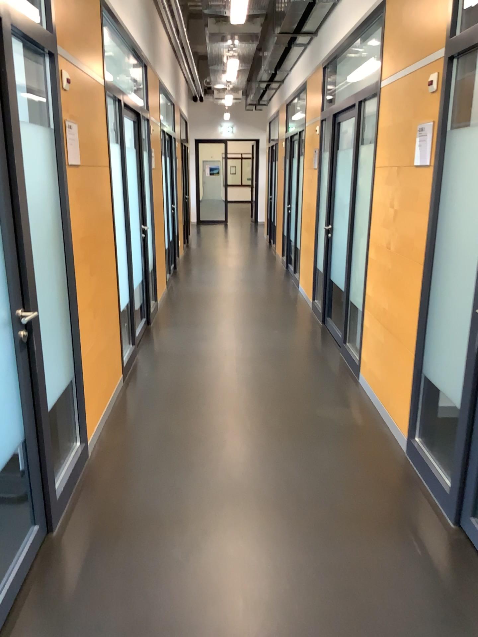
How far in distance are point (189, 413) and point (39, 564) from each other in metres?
1.48

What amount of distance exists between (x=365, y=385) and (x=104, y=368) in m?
1.86

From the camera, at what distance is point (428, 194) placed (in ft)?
8.73

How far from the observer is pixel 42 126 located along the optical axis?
7.80 feet

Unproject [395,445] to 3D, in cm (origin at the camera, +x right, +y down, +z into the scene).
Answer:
(93, 79, 309)

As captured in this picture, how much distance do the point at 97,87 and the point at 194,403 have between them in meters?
2.11

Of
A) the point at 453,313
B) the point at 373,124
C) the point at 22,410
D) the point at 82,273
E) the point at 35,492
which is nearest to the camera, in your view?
the point at 22,410

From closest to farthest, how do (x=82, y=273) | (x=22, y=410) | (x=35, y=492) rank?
(x=22, y=410), (x=35, y=492), (x=82, y=273)

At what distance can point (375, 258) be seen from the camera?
3.40m

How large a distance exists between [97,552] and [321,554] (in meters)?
0.94

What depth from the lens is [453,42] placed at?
7.86 feet

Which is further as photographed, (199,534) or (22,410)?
(199,534)

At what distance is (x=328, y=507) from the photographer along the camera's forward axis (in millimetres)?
2521

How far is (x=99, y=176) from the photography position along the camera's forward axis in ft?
10.6

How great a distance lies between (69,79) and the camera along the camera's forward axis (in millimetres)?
2764

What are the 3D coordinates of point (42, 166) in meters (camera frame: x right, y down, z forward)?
(-0.88, -0.65, 2.35)

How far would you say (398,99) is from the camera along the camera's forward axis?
3.00 m

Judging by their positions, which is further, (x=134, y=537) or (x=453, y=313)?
(x=453, y=313)

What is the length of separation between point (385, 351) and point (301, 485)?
1.09m

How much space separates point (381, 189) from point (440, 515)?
189cm

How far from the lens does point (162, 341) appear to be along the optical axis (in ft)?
16.3

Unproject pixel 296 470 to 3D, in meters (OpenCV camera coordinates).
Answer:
(0.31, 0.85, 2.83)

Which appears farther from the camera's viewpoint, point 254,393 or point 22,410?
point 254,393
